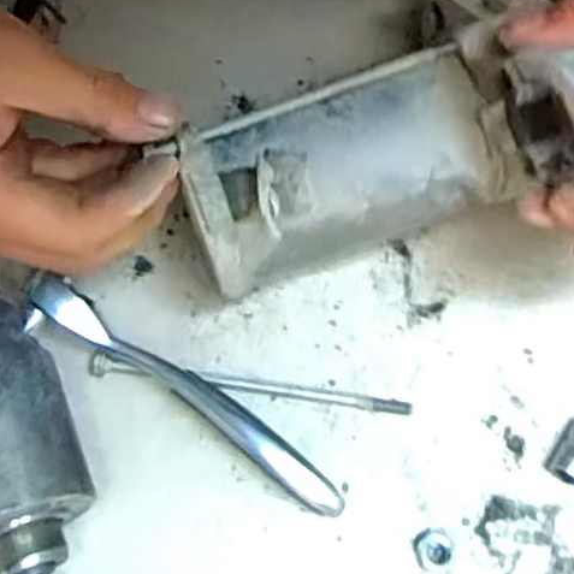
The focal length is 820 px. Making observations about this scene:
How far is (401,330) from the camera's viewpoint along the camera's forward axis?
0.351 metres

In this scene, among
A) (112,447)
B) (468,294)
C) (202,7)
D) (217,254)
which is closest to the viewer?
(217,254)

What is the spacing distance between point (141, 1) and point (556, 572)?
322 millimetres

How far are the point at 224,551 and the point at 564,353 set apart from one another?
159 mm

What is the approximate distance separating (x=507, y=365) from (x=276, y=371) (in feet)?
0.306

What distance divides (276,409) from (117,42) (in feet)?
0.673

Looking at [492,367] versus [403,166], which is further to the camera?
[492,367]

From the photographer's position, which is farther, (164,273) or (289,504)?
(164,273)

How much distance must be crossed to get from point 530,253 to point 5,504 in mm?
237

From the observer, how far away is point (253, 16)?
416mm

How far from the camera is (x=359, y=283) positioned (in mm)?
357

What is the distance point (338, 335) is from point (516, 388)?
0.238 feet

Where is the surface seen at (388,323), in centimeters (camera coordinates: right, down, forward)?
(4.1, 1.4, 35.2)

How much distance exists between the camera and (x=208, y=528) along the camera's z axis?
1.023 feet

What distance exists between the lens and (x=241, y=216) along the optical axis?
286mm

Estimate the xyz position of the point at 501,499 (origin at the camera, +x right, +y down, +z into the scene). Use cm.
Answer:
(7.9, 7.9, 32.6)

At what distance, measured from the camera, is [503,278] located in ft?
1.193

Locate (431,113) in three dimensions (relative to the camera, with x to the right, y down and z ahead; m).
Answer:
(0.051, -0.062, 0.296)

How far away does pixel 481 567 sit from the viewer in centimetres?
31.6

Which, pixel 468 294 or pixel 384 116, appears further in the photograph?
pixel 468 294

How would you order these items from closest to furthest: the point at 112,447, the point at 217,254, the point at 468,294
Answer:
the point at 217,254, the point at 112,447, the point at 468,294

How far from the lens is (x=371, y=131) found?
0.962ft

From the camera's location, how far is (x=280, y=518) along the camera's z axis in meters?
0.316
